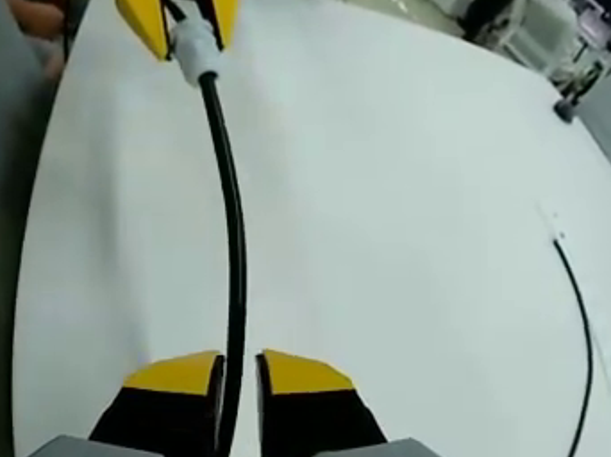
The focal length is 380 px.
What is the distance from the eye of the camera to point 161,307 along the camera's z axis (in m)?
0.22

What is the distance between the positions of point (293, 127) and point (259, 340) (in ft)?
0.69

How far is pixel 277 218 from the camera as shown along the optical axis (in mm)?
290

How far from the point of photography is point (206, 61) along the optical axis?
0.436 feet

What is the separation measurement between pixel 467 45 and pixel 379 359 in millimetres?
791

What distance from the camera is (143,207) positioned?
249 millimetres

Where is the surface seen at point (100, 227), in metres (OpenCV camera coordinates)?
(-0.136, 0.002, 0.228)

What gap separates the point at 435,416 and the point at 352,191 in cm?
20.3

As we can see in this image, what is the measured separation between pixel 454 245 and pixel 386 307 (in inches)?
4.55

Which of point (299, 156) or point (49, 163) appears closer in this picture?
point (49, 163)

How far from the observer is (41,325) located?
0.18m

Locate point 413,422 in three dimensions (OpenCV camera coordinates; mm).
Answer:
(83, 139, 239)

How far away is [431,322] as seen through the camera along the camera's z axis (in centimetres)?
29.1

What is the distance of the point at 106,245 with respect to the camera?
0.732ft

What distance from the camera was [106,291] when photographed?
0.21 meters

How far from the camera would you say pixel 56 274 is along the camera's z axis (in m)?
0.20

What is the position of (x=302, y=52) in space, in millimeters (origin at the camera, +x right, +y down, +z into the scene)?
(3, -223, 448)

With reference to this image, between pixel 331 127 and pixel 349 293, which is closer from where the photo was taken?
pixel 349 293

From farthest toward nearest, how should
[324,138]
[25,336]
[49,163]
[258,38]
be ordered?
1. [258,38]
2. [324,138]
3. [49,163]
4. [25,336]

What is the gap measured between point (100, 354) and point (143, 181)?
0.13 meters

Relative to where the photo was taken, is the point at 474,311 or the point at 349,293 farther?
the point at 474,311

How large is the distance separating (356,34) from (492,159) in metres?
0.28

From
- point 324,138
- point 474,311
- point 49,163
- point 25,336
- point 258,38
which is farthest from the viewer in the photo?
point 258,38
